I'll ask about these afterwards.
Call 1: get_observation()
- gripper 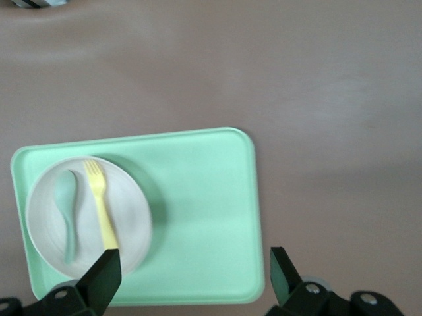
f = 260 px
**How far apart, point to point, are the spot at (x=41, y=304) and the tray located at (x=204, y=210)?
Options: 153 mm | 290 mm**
290 mm

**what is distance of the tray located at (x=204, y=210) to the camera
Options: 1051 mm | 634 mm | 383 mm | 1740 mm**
383 mm

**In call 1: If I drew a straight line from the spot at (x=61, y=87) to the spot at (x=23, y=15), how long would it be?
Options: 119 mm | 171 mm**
119 mm

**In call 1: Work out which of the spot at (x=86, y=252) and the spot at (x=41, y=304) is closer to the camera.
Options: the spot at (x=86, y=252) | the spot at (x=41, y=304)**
the spot at (x=41, y=304)

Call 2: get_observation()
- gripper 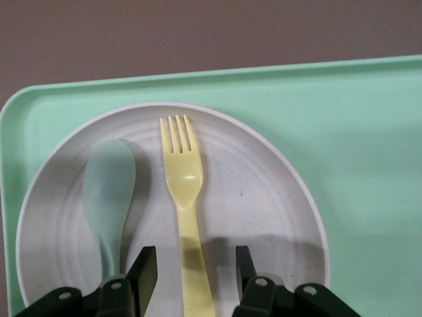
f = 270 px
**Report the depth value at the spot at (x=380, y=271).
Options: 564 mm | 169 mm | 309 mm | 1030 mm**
169 mm

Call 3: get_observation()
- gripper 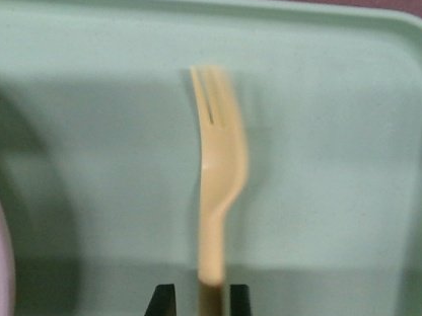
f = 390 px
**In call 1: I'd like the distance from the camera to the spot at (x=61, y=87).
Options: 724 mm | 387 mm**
387 mm

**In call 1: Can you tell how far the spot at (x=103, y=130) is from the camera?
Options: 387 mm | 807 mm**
387 mm

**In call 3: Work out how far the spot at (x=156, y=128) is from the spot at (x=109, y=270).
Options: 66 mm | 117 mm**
66 mm

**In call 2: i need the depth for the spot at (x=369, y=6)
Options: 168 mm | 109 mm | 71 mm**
168 mm

